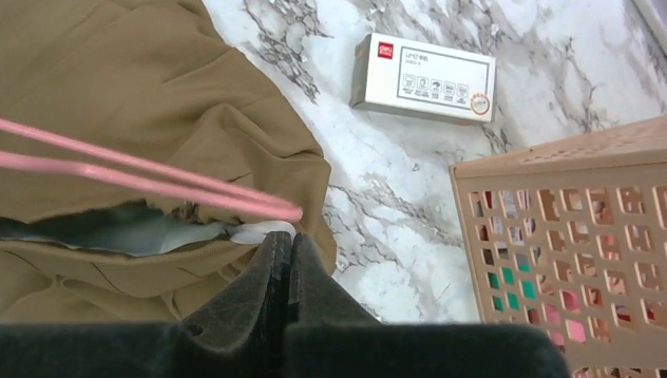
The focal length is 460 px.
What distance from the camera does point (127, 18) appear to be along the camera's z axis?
28.4 centimetres

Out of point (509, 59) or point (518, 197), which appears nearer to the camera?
point (518, 197)

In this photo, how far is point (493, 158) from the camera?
39.7 cm

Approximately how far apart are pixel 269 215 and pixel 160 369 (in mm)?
242

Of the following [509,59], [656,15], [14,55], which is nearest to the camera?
[14,55]

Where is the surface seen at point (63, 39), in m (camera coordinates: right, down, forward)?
(-0.167, -0.092, 0.272)

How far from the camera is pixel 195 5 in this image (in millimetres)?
320

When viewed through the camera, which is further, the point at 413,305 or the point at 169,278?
the point at 413,305

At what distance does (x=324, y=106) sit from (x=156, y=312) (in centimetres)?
20.6

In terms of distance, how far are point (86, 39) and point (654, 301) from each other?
0.359m

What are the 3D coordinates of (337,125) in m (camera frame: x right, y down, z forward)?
(0.002, -0.053, 0.381)

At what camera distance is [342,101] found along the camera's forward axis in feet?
1.256

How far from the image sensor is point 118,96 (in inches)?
11.22

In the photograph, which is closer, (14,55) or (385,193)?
(14,55)

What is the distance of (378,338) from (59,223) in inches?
11.90

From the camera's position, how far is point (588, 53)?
1.490 ft

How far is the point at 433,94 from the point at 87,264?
0.917ft

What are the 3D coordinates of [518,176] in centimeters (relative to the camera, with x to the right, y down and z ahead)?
(13.0, -0.9, 32.8)

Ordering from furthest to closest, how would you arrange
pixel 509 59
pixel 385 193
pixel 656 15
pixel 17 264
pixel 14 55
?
pixel 656 15 > pixel 509 59 > pixel 385 193 > pixel 17 264 > pixel 14 55

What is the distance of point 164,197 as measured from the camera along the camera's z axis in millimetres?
271

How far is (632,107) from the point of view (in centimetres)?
46.8

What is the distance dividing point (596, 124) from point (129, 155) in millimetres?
424

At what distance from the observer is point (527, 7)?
1.429ft
